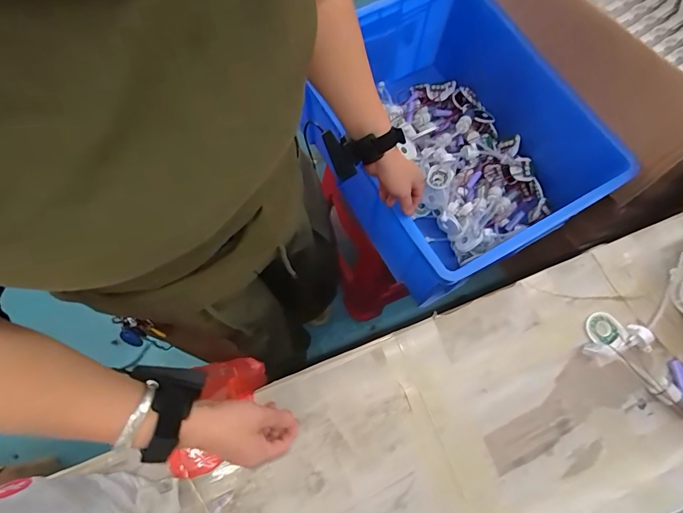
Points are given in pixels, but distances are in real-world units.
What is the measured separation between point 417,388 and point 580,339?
0.248 m

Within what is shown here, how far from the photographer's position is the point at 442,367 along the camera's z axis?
1.799ft

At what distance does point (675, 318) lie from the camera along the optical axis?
1.897ft

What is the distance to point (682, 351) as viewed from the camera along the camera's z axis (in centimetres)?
57.3

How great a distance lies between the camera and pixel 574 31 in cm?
63.5

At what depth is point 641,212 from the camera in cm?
74.7

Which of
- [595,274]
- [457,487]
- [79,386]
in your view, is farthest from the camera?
[595,274]

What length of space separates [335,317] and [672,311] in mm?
883

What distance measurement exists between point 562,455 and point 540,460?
34 mm

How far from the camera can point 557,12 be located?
0.651 m

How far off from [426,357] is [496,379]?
10.2cm

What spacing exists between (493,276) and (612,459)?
76.9cm

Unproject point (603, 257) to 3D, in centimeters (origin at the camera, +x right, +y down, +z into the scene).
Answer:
(40.0, 0.2, 59.1)

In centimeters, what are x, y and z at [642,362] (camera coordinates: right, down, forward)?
(41.9, 14.7, 53.7)

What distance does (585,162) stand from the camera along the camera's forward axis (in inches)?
27.32

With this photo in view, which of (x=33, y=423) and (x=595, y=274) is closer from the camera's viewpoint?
(x=33, y=423)

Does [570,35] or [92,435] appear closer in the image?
[92,435]

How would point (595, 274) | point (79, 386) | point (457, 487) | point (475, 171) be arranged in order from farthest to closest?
point (475, 171), point (595, 274), point (457, 487), point (79, 386)

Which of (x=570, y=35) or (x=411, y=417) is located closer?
(x=411, y=417)

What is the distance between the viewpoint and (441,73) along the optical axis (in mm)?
939

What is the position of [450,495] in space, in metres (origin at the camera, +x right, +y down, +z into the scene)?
(0.142, 0.307, 0.499)

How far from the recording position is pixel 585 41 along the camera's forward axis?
24.51 inches

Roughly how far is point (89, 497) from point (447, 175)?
741 mm
